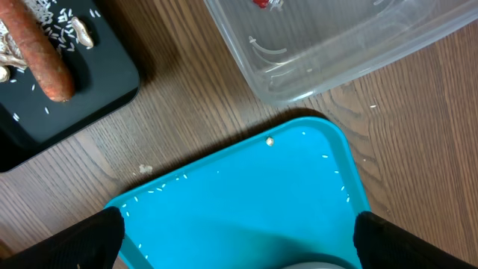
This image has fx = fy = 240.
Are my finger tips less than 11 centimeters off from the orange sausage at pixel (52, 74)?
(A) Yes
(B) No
(B) No
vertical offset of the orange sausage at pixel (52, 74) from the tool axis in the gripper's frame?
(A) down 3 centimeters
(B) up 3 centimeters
(B) up 3 centimeters
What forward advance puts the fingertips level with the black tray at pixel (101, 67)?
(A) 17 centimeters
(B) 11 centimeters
(A) 17 centimeters
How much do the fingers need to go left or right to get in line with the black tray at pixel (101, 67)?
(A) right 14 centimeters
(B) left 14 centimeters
(B) left 14 centimeters
